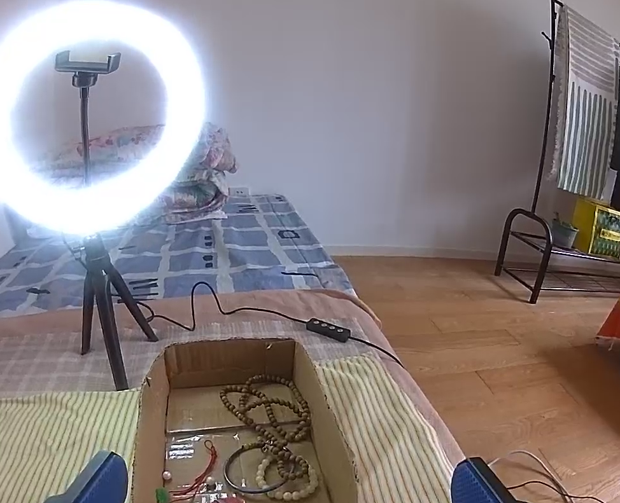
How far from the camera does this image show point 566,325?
141.4 cm

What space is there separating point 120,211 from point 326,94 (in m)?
1.466

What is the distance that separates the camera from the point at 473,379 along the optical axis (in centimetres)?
104.1

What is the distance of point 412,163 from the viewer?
1.874 meters

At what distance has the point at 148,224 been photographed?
120.2 cm

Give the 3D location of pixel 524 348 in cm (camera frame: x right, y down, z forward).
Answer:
(77.6, 30.7, 122.4)

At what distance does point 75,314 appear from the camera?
1.989 feet

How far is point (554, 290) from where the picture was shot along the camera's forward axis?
1.752 metres

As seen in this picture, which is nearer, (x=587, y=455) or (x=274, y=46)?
(x=587, y=455)

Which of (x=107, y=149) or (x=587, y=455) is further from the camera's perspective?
(x=107, y=149)

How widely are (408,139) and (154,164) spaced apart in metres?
1.625

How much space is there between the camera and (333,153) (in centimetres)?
178.9

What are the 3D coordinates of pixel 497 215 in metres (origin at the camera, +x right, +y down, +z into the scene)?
(1.056, -0.247, 2.051)

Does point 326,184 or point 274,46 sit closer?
point 274,46

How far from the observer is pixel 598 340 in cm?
125.4

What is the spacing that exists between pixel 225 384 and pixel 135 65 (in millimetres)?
1520

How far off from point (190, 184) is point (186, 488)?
3.433 feet

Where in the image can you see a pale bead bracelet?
(292, 479)

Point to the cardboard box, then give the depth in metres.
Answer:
(247, 451), 0.350 metres
